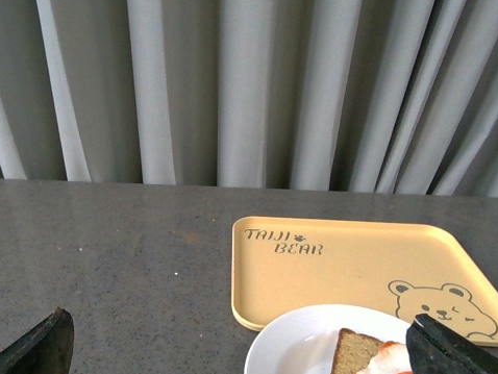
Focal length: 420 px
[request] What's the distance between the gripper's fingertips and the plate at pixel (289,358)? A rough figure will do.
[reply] 30 centimetres.
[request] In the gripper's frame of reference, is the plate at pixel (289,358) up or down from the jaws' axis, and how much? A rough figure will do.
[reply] Down by 22 centimetres.
